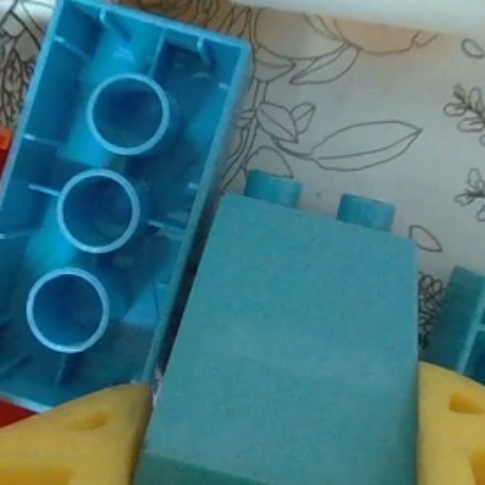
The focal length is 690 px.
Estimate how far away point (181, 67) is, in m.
0.112
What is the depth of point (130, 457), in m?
0.072
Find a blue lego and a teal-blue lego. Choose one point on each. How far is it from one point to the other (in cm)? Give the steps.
Blue lego: pixel (115, 164), depth ~ 11.0 cm
Teal-blue lego: pixel (278, 466), depth ~ 7.6 cm
Difference in the image plane ~ 4.1 cm
Depth difference = 11.0 - 7.6 = 3.4 cm
Distance = sqrt(difference in the image plane**2 + depth difference**2) = sqrt(4.1**2 + 3.4**2) = 5.3 cm
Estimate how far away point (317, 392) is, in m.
0.084
